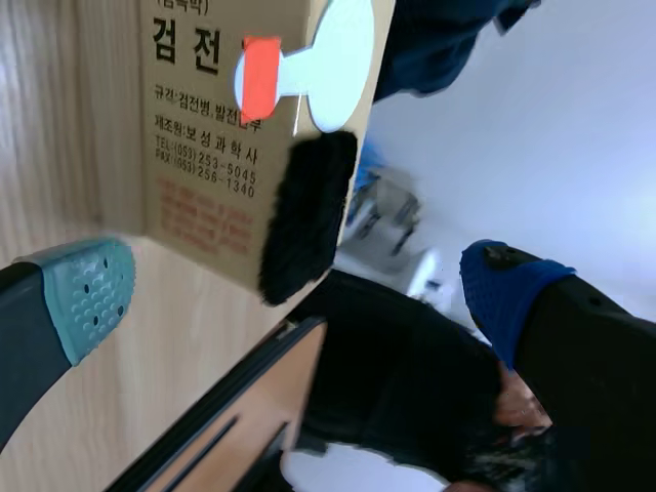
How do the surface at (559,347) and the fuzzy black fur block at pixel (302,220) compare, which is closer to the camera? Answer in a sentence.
Depth-wise, of the surface at (559,347) and the fuzzy black fur block at pixel (302,220), the nearer is the surface at (559,347).
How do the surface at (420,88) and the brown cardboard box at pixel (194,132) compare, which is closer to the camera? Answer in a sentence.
Depth-wise, of the surface at (420,88) and the brown cardboard box at pixel (194,132), the nearer is the brown cardboard box at pixel (194,132).
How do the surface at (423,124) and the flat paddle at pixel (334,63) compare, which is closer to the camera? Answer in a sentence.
Depth-wise, of the surface at (423,124) and the flat paddle at pixel (334,63), the nearer is the flat paddle at pixel (334,63).
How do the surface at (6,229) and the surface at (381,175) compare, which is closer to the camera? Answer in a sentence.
Depth-wise, of the surface at (6,229) and the surface at (381,175), the nearer is the surface at (6,229).
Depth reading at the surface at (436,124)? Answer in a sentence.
The surface at (436,124) appears at a camera distance of 153.9 cm.
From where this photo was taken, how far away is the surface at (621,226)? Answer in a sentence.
The range from the camera to the surface at (621,226) is 152.8 cm.
